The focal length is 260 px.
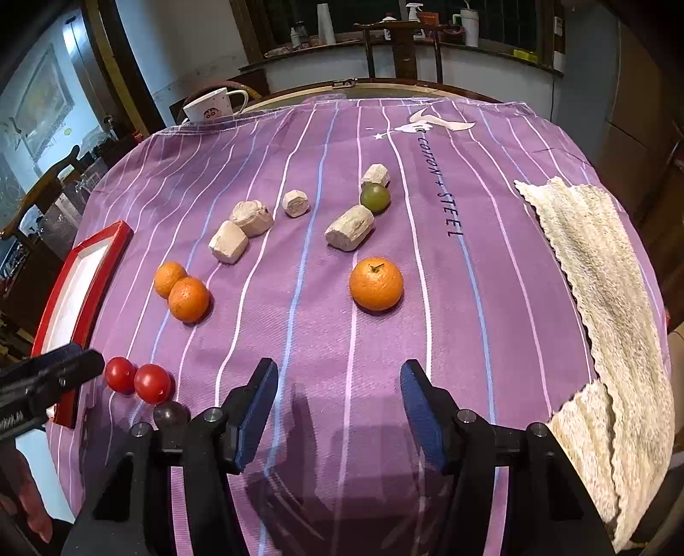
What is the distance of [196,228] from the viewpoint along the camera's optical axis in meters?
0.261

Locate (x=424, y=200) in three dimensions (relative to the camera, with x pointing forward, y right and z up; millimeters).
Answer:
(215, 77, 84)

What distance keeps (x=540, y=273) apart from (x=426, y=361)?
0.125 meters

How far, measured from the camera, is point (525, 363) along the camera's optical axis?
5.33 inches

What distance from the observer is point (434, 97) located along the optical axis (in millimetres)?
425

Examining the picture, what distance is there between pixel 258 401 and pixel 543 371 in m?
0.171

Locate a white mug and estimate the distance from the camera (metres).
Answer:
(215, 108), 0.386 metres

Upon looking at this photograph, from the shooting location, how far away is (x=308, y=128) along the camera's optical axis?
14.18 inches

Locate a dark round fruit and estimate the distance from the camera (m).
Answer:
(169, 415), 0.135 m

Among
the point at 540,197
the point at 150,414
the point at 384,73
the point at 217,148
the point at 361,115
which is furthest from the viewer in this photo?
the point at 384,73

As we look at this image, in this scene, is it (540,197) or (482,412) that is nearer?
(482,412)

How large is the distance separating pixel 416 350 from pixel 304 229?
5.52 inches

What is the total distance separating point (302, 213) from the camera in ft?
0.782

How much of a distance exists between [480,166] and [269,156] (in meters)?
0.267

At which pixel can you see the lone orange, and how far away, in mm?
(376, 283), 156 mm

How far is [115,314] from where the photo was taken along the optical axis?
0.714 feet

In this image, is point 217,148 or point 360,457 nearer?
point 360,457

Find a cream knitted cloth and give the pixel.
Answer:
(606, 273)

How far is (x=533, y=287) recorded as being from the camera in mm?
161

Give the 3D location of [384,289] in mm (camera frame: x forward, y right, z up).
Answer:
(156, 28, 3)

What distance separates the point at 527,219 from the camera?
0.634 feet
